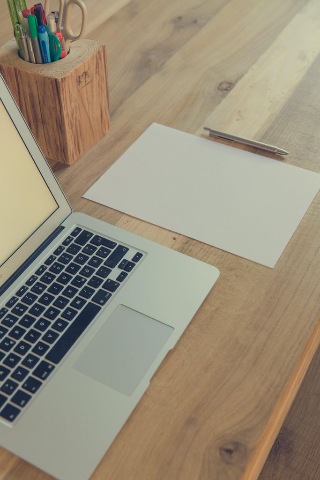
open gripper how much for the blue pen at pixel <44, 43>, in cm?
Approx. 1 cm.
Sanity check: how long is the silver pen at pixel <245, 141> really, in cm?
Approx. 13 cm.
How far away does the blue pen at pixel <44, 43> sit from the point where this was shot, in cm?
Approx. 98 cm.
